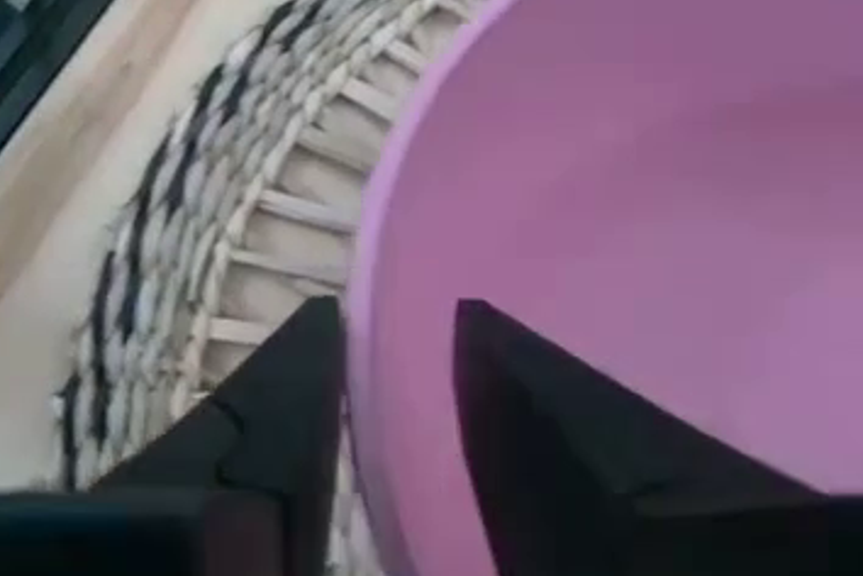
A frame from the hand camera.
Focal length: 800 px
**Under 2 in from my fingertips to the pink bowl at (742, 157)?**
No

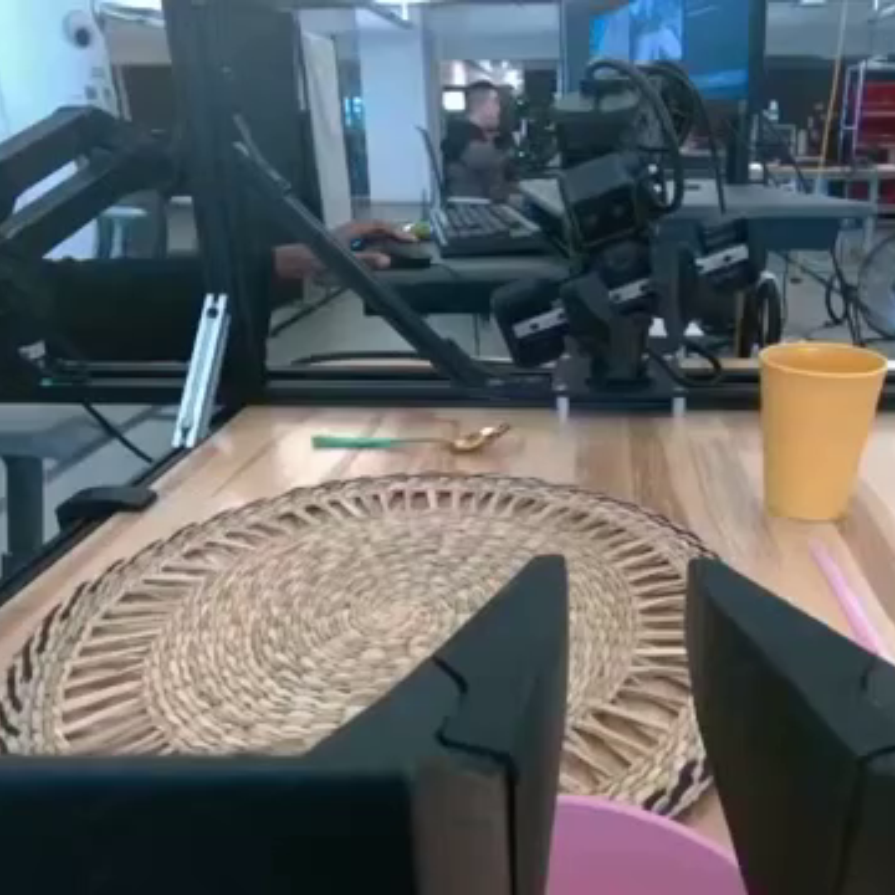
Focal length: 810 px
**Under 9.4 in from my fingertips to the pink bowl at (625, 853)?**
Yes

